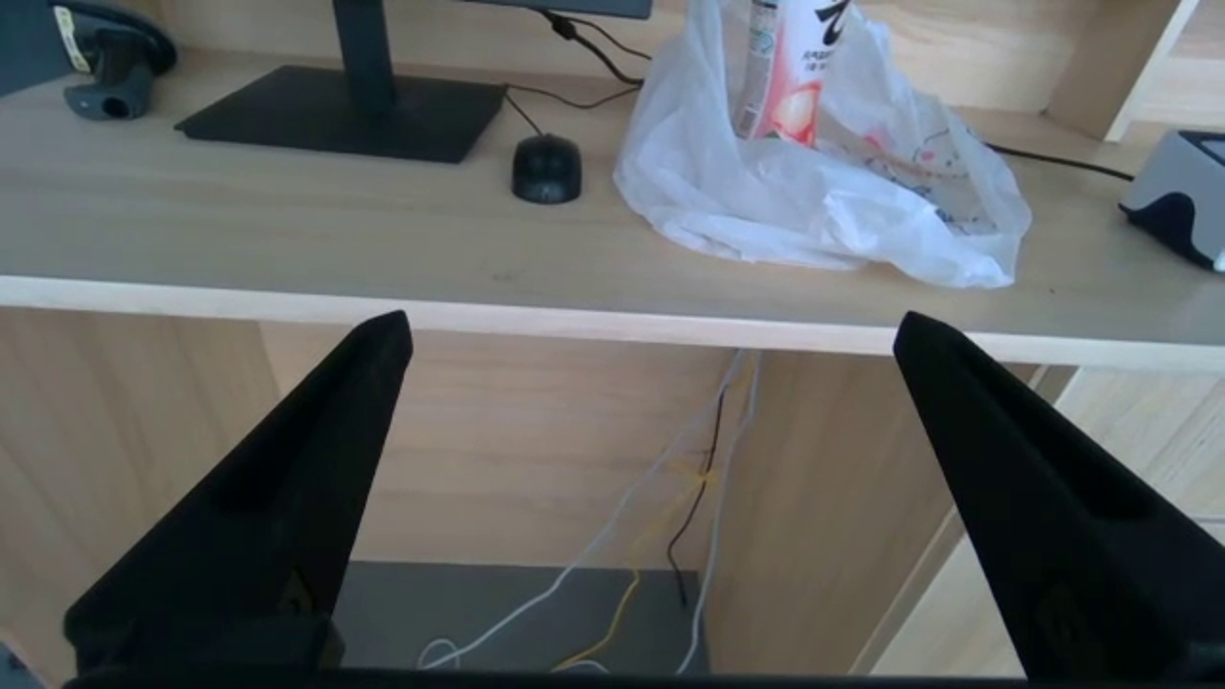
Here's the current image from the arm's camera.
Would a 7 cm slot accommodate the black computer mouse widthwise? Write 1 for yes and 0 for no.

1

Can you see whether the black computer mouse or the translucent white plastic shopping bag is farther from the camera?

the black computer mouse

